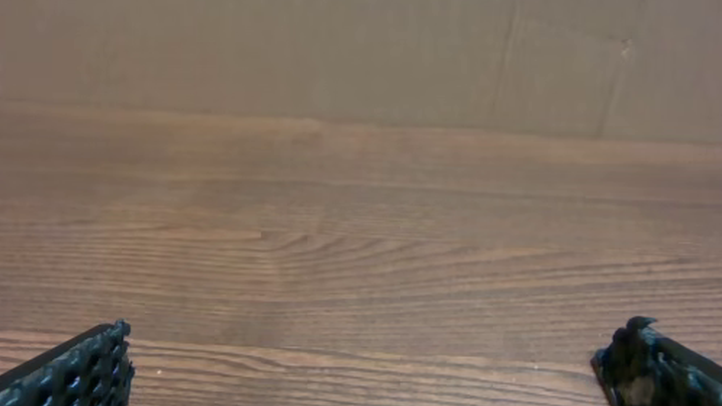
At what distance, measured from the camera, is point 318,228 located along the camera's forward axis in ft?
1.360

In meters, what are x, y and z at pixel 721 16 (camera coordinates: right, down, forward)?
(0.424, -0.220, 0.546)

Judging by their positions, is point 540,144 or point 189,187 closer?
point 189,187

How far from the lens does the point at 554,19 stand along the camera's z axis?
0.553m

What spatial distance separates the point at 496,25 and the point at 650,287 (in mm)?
340

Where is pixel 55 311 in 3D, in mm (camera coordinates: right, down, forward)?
(-207, 73, 317)

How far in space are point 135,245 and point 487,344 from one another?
0.280 meters

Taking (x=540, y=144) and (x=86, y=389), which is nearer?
(x=86, y=389)

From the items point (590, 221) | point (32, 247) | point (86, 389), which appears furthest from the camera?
point (590, 221)

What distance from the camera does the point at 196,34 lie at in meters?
0.567

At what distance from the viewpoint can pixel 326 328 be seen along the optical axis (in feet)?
1.049

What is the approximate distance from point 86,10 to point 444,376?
1.894ft

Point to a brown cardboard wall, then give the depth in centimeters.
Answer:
(354,10), 55.1 centimeters

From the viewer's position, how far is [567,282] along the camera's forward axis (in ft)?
1.224

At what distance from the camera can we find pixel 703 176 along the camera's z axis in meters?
0.542

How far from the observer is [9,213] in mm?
404

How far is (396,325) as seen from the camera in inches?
12.84

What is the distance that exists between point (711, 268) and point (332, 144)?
38.5 centimetres
